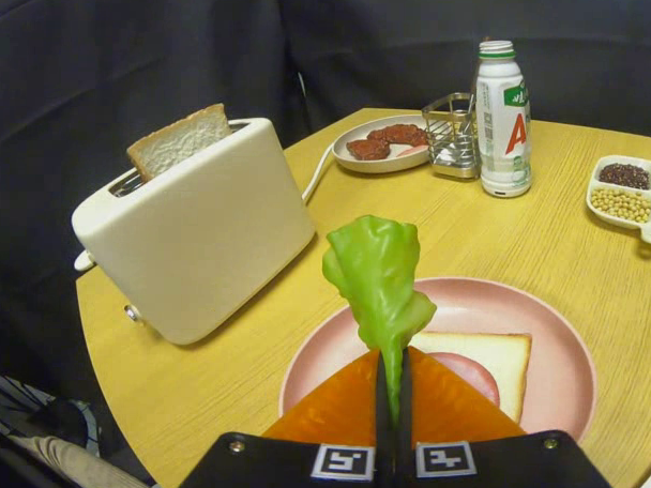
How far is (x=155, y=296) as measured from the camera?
287 millimetres

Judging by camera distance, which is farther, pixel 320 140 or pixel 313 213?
pixel 320 140

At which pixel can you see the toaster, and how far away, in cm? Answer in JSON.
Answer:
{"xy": [201, 237], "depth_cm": 30.0}

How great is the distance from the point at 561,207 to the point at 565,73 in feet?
1.230

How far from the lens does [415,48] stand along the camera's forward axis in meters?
0.624

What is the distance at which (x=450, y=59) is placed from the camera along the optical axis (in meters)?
0.591

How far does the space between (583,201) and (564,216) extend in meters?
0.043

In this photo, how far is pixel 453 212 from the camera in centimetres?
37.9

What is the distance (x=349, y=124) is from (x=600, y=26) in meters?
0.567

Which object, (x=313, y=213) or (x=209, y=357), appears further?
(x=313, y=213)

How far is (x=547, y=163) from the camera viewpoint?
0.400 meters

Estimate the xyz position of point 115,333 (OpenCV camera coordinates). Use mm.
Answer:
(-280, 136, 383)

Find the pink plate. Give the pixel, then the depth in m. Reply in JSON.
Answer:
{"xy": [561, 365], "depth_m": 0.184}

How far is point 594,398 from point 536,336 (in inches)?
2.87

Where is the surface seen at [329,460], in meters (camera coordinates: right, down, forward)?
(-0.003, 0.061, 0.071)

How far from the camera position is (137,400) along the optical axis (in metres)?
0.287

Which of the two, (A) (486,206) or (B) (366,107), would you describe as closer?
(A) (486,206)

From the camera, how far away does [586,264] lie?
25.3 centimetres

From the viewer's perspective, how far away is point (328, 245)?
0.399 m
